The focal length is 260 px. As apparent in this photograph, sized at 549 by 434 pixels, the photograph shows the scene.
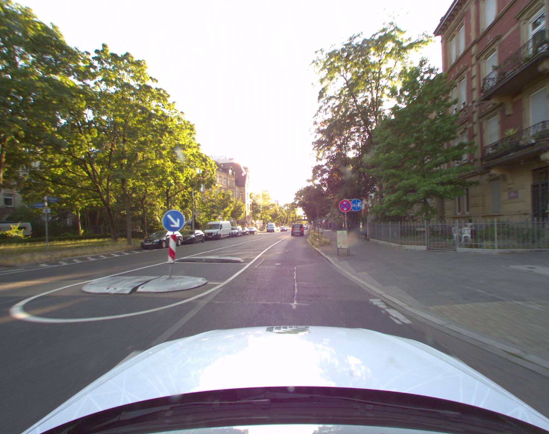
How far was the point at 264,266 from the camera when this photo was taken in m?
10.9

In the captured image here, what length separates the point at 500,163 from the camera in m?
12.7

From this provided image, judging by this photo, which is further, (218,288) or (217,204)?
(217,204)

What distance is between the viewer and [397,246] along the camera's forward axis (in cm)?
1377

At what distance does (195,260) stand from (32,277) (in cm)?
567

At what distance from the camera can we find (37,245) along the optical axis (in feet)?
78.6

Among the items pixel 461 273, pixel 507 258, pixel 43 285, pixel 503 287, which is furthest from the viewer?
pixel 507 258

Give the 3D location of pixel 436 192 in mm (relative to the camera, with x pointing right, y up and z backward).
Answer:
(8503, 1238, -13596)

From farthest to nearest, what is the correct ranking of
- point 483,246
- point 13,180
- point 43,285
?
1. point 13,180
2. point 483,246
3. point 43,285

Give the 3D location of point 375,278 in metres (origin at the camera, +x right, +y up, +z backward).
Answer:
(3.07, -1.84, -7.87)

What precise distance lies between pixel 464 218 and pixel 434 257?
376 inches

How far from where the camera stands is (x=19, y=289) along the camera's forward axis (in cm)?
757

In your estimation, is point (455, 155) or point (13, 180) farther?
point (13, 180)

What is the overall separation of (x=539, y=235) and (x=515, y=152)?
404 cm

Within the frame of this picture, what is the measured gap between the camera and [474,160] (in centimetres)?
1620

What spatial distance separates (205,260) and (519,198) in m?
15.7

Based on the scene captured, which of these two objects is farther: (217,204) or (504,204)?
(217,204)

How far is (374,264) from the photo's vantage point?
1005 centimetres

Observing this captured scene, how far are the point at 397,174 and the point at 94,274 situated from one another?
624 inches

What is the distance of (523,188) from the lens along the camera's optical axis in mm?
12640

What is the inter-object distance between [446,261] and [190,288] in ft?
28.7

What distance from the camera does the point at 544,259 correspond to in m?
8.55

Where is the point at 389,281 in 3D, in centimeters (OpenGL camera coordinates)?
(323, -180, -726)
